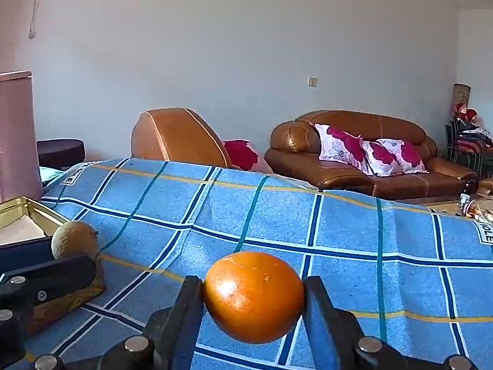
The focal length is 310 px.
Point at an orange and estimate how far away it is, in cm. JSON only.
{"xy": [253, 296], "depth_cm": 9.8}
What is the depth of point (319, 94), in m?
2.851
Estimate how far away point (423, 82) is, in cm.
327.6
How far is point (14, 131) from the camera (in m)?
0.375
